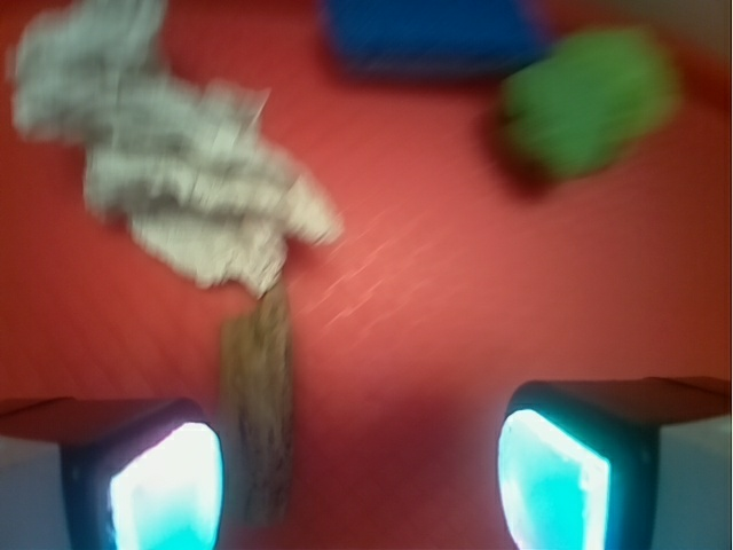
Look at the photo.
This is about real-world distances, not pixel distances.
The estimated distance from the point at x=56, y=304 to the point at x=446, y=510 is 13.6 centimeters.
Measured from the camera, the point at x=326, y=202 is 12.3 centimeters away.
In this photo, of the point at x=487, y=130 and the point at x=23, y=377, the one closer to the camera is the point at x=23, y=377.
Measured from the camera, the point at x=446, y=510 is 11.4 centimeters away.
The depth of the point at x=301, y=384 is 11.5 centimeters.
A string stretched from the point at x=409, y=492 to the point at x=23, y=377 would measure 12.4 centimeters.
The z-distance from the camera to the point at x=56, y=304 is 11.1 centimeters.
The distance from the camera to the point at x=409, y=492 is 11.4 centimeters.
